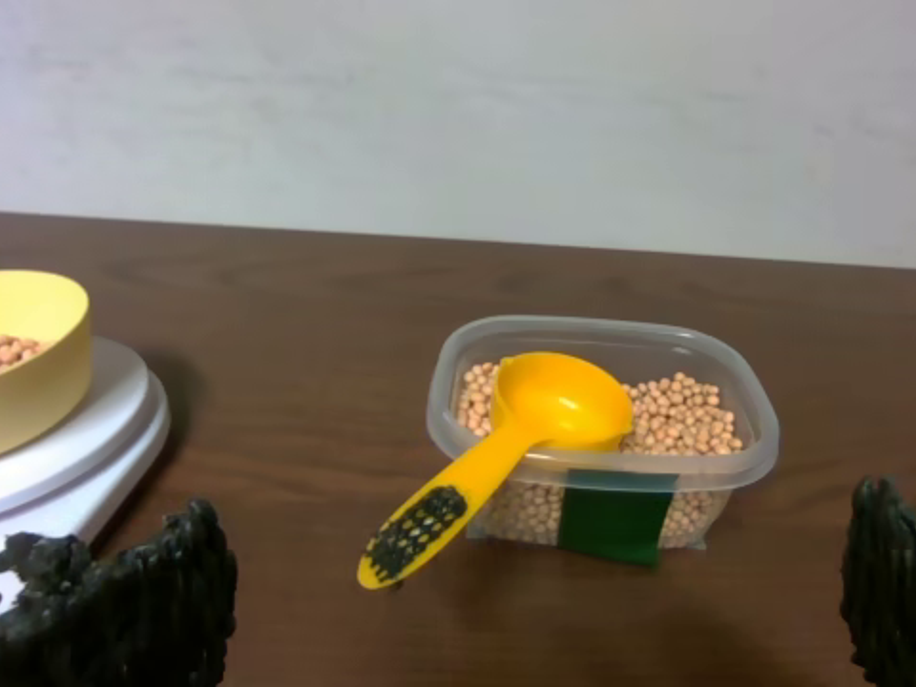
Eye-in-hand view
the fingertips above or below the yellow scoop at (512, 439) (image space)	Below.
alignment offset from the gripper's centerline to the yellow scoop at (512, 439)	Left: 0.5cm, down: 6.8cm.
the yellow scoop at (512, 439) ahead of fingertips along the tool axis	13.6cm.
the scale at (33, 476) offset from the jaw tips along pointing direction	14.7cm.
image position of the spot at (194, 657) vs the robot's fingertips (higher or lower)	Lower.
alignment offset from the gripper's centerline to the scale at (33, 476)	Left: 21.6cm, down: 9.5cm.
